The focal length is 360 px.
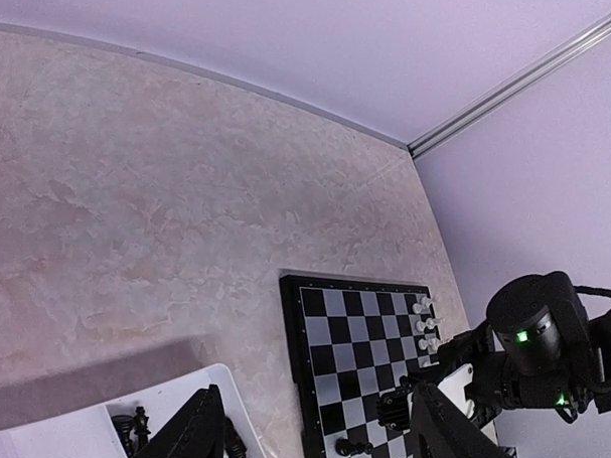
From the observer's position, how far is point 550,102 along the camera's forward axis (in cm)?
58.3

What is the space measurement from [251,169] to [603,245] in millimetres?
632

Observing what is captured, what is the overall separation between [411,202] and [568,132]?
14.44 inches

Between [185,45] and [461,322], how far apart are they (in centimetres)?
65.2

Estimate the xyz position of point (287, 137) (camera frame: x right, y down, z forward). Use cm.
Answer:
(-2.6, -13.1, 49.8)

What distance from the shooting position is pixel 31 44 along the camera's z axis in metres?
0.277

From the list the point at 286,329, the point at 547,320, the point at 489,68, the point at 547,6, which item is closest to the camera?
the point at 547,320

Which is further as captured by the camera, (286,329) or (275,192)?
(275,192)

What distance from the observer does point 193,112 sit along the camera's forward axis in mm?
401

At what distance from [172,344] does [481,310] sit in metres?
0.640

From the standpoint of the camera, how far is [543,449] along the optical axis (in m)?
0.533

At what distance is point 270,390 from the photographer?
1.043 ft

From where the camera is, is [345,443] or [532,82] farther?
[532,82]

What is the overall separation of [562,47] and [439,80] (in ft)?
0.965

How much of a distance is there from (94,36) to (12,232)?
282 millimetres

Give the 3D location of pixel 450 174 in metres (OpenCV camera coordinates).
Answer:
(0.333, -0.125, 0.766)

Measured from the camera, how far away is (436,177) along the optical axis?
794mm

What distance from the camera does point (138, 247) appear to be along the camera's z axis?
0.966 feet

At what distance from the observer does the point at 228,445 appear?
0.255m

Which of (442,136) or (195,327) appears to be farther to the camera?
(442,136)

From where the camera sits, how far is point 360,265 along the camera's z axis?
1.592ft

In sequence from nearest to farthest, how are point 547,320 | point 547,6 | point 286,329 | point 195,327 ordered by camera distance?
point 547,320, point 195,327, point 286,329, point 547,6

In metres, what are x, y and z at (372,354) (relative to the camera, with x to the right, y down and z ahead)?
(0.080, 0.150, 0.402)
